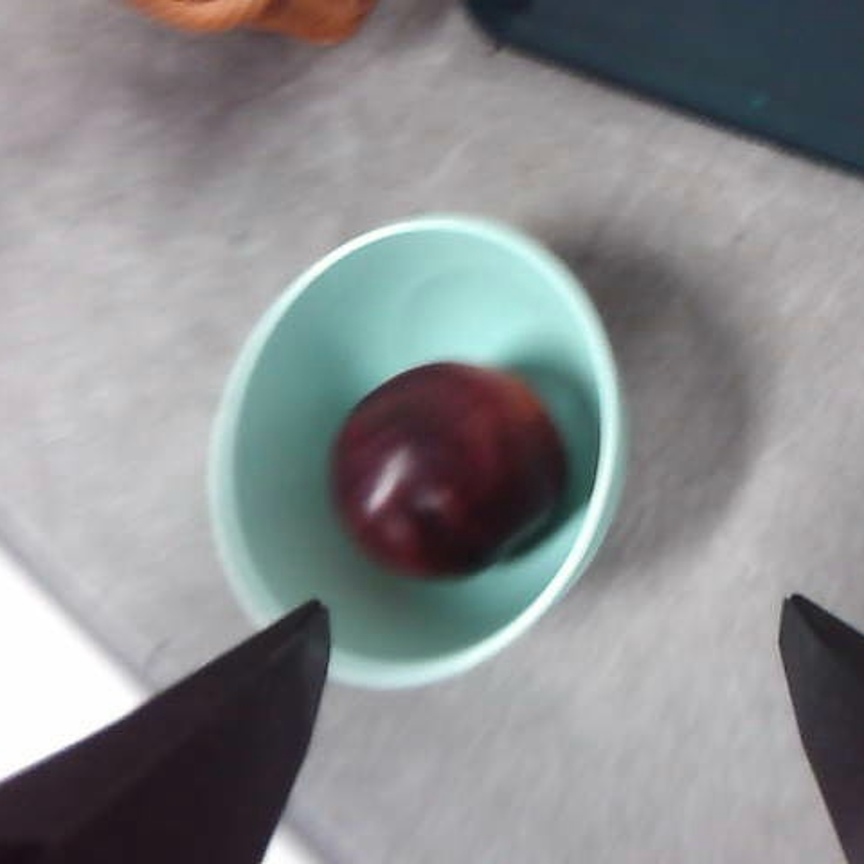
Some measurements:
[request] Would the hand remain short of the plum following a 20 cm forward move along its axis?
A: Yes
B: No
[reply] B
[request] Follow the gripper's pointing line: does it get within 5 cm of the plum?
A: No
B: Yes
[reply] B
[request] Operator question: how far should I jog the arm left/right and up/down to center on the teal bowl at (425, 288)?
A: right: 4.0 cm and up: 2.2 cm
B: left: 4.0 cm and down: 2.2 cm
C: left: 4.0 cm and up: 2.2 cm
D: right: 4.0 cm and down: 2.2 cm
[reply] C
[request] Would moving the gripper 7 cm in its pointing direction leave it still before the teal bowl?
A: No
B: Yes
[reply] B
